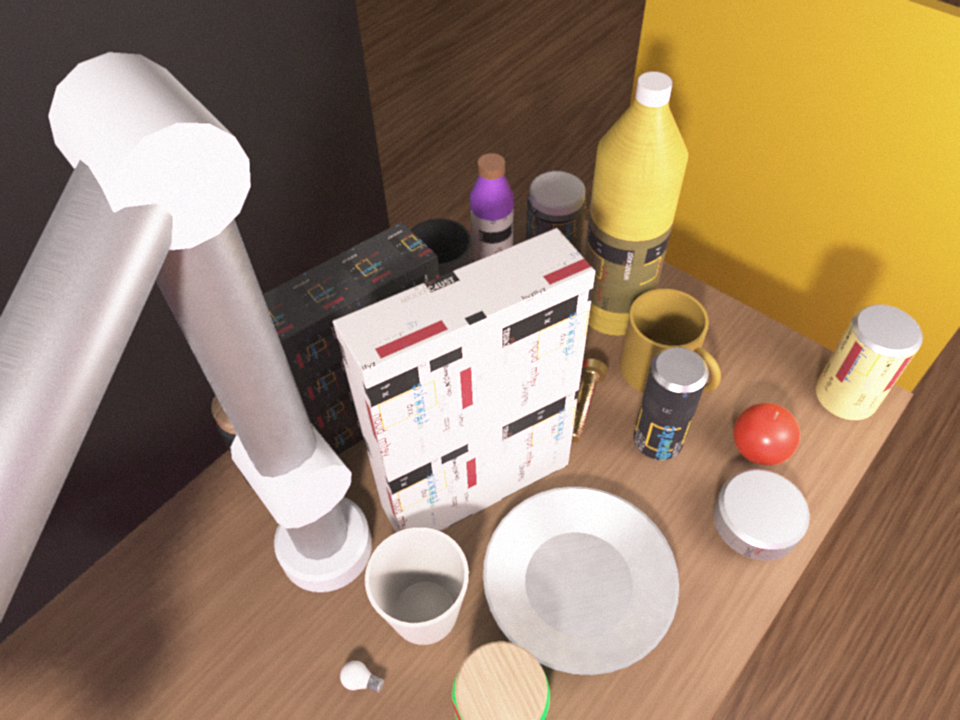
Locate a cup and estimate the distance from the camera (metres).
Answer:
(418, 583), 0.749 metres

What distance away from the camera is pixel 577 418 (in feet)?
2.740

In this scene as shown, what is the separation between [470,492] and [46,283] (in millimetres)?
478

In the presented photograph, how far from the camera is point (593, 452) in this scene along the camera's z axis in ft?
2.743

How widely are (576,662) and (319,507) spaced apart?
10.38 inches

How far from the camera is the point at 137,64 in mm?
382

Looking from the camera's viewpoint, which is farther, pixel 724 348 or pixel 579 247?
pixel 579 247

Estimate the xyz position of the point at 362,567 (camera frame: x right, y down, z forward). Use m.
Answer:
(-0.113, 0.199, 0.755)

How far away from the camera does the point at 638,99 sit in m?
0.717

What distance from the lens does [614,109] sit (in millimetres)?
2228

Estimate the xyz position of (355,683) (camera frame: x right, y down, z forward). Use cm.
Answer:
(-10.8, 28.0, 68.1)

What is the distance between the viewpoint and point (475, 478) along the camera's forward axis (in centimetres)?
74.0

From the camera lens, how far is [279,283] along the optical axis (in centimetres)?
128.1

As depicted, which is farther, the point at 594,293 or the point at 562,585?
the point at 594,293

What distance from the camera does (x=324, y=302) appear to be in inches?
27.25

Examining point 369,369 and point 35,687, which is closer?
point 369,369

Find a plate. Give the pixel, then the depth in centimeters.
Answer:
(581, 580), 74.8 centimeters

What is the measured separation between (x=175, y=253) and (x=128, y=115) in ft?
0.260

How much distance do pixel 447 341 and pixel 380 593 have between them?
0.869 feet
